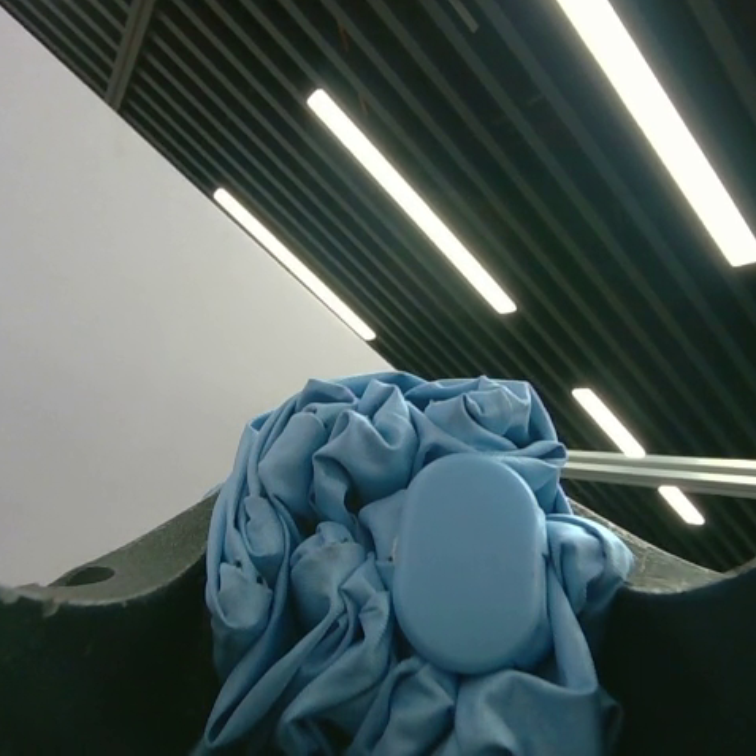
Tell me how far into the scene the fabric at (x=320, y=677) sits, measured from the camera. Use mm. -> 74 millimeters
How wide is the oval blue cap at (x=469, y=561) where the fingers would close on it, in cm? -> 1.9 centimeters
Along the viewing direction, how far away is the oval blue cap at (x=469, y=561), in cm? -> 7.8 centimeters
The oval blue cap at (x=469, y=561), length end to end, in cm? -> 2.7 centimeters
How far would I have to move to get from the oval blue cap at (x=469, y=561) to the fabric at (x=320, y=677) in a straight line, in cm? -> 2.3 centimeters
